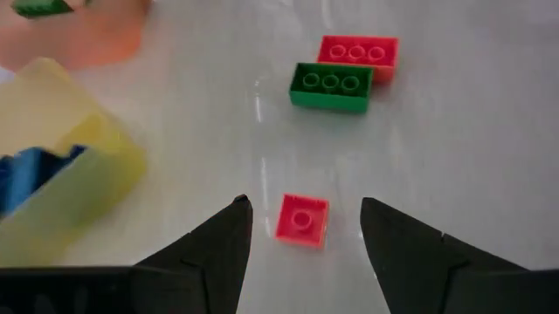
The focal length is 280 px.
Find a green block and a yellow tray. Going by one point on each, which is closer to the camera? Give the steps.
Green block: at (330, 87), depth ~ 22.3 cm
Yellow tray: at (53, 118), depth ~ 27.7 cm
Compare the depths: 22.3 < 27.7
Answer: green block
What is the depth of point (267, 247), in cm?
20.7
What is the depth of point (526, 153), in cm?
19.6
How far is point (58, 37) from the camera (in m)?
0.29
